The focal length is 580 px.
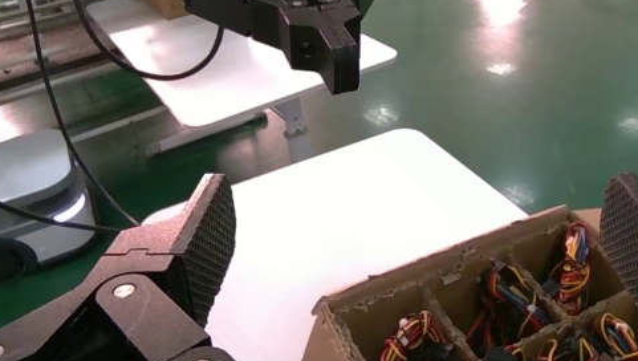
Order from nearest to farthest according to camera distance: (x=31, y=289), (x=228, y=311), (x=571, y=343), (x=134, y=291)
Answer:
(x=134, y=291)
(x=571, y=343)
(x=228, y=311)
(x=31, y=289)

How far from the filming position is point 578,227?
0.484 meters

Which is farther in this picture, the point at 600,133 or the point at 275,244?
the point at 600,133

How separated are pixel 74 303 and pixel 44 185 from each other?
6.397 feet

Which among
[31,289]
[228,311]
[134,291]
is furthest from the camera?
[31,289]

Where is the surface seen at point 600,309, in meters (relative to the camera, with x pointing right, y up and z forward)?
(0.224, -0.103, 0.442)

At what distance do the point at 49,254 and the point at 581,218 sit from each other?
1955 mm

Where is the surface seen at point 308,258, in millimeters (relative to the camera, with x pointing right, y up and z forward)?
(-14, -124, 942)

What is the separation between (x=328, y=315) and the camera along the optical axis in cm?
46.9

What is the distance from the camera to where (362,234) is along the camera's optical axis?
97.0 centimetres

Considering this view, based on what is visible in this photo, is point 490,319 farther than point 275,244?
No

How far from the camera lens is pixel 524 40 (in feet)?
9.629

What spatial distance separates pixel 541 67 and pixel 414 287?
8.160ft

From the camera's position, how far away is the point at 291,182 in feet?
3.687

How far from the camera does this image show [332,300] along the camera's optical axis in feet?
1.582

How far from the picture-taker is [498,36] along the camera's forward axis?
301.1 cm

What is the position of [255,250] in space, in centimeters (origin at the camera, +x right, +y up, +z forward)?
(-10.1, -11.4, 97.1)

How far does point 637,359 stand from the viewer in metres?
0.387

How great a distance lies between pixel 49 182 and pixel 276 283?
1.268m

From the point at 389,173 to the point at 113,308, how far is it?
1021 mm

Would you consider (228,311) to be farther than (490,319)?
Yes

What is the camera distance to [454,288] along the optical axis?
512 mm

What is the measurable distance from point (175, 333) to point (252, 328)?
769 millimetres
